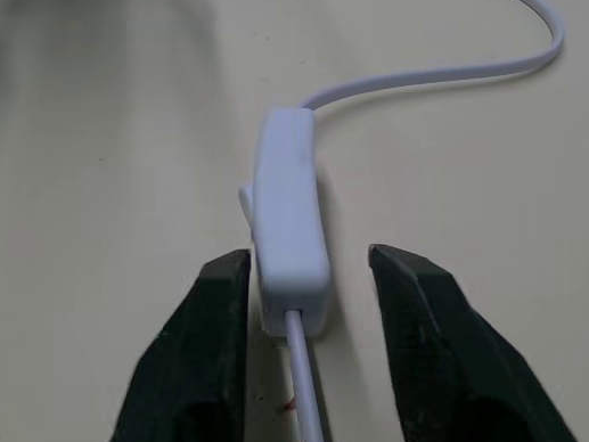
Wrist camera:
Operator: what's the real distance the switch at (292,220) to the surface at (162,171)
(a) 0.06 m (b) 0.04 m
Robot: (a) 0.06 m
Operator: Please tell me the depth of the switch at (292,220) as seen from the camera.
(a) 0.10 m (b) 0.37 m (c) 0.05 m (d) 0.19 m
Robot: (a) 0.10 m
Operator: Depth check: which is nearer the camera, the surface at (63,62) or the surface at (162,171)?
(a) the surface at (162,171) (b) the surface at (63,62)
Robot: (a) the surface at (162,171)
